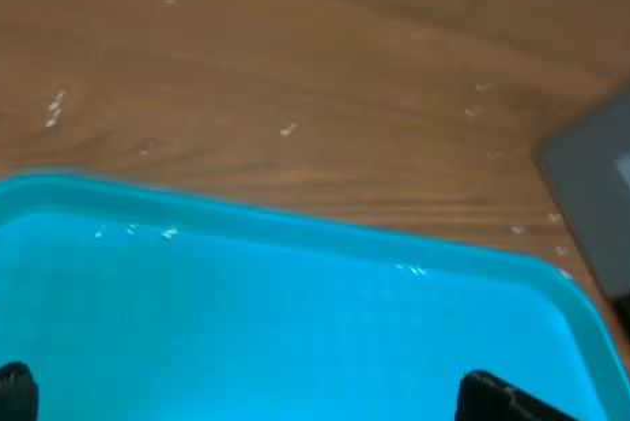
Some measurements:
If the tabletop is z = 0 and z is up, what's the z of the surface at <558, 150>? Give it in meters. approximately 0.021m
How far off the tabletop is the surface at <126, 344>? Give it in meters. approximately 0.000m
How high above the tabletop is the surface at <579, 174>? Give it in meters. approximately 0.026m
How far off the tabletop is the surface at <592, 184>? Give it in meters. approximately 0.031m
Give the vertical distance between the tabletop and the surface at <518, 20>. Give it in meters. approximately 0.032m
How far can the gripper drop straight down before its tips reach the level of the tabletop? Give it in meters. approximately 0.131m
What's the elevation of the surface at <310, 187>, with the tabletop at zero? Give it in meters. approximately 0.000m
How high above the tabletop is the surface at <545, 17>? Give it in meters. approximately 0.044m
